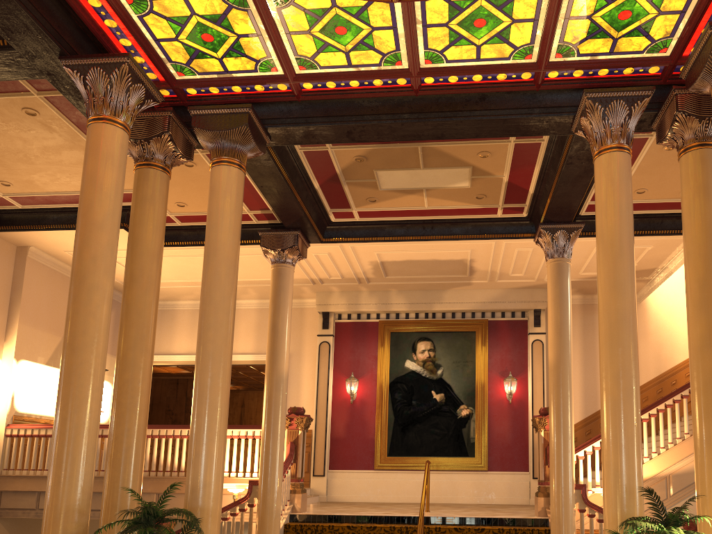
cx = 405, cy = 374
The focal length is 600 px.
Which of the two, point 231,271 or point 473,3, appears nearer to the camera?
point 473,3

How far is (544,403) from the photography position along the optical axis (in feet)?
44.1

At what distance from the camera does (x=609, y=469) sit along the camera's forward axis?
547 centimetres

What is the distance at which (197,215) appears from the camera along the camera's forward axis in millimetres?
9497

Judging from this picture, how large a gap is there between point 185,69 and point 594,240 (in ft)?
24.1

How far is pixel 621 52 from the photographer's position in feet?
18.8

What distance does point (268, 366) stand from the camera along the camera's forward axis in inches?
361

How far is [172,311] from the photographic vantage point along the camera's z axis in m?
15.0

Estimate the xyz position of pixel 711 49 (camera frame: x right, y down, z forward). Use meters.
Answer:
(2.50, -2.67, 4.97)

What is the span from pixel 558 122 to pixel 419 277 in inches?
263

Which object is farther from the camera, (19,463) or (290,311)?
(19,463)

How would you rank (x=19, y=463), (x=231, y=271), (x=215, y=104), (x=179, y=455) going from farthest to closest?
(x=179, y=455) → (x=19, y=463) → (x=215, y=104) → (x=231, y=271)

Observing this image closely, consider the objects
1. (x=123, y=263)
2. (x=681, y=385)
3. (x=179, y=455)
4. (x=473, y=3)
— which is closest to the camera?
(x=473, y=3)

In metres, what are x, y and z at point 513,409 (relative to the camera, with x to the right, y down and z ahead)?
(2.48, 0.79, 13.60)

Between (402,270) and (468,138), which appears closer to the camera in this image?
(468,138)

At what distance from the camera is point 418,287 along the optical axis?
44.7ft

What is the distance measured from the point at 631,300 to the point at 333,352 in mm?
9325

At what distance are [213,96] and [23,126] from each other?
8.31 feet

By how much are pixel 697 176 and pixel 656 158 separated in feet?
7.04

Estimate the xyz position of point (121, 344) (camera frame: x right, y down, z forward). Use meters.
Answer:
(-2.81, -0.30, 6.01)

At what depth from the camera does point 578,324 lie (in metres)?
14.0

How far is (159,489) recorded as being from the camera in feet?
34.0

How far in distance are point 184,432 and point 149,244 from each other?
5020mm
